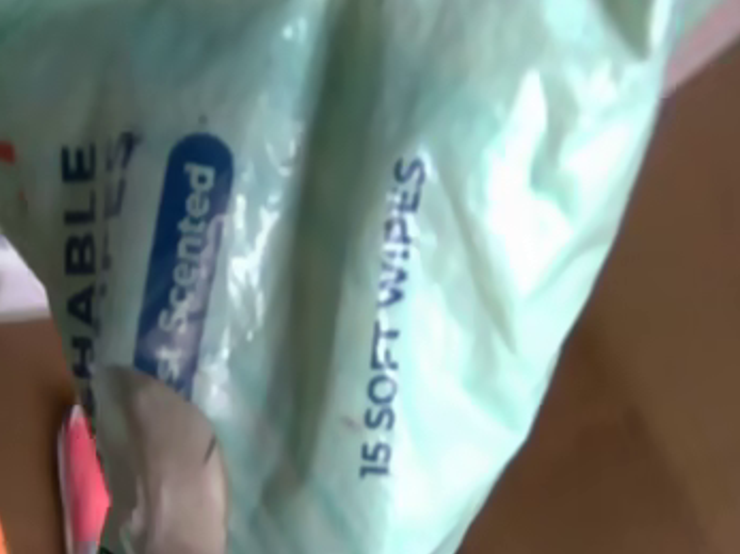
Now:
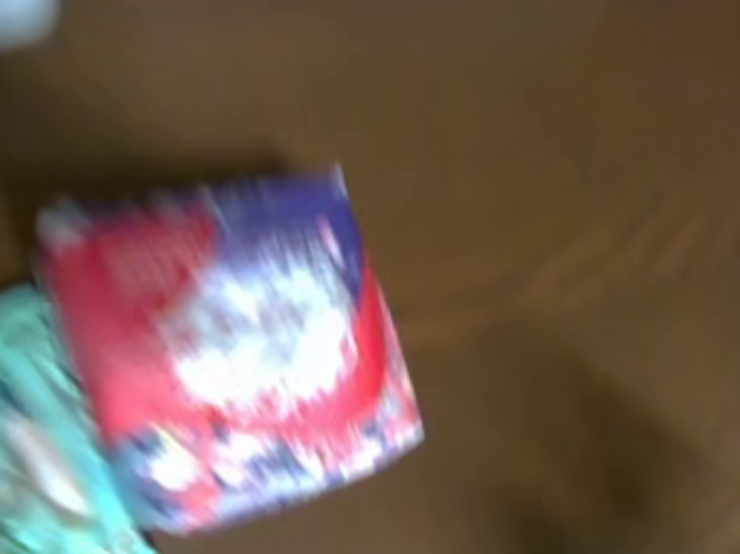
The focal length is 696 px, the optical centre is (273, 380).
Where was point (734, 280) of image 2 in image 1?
[519, 477]
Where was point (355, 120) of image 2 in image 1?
hidden
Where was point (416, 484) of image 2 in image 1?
out of view
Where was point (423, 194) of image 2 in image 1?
hidden
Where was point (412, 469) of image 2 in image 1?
out of view
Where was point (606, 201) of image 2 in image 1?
hidden
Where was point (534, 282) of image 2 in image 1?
hidden
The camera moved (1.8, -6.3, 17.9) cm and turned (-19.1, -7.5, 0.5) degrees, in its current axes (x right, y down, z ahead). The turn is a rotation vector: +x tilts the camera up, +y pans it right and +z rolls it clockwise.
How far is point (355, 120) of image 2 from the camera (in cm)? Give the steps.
Match in image 1: hidden, so can't triangulate
Depth ≈ 37.0 cm
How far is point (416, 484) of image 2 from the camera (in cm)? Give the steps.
Match in image 1: out of view, so can't triangulate
Depth ≈ 35.2 cm
